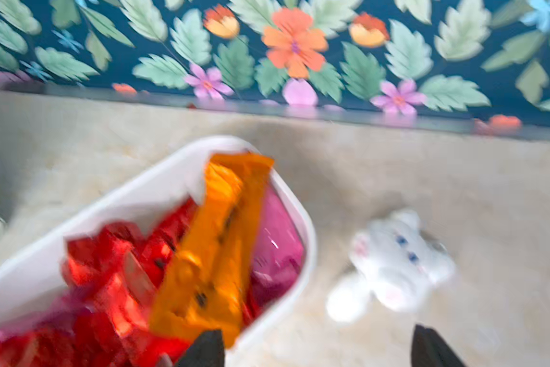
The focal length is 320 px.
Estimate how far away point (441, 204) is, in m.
0.333
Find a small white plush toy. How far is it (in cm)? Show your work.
Position in the image: (395, 267)
Edge pixels: (330, 317), (427, 237)
Size in the image = √((427 - 330)² + (317 - 237)²) = 126 px
Real size ≈ 10.6 cm
Depth = focal length × real size / size in the image = 320 × 10.6 / 126 = 26.9 cm
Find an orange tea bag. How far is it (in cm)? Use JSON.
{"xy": [217, 250], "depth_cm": 22.7}
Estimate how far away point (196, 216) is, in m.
0.242
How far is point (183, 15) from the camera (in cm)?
35.2
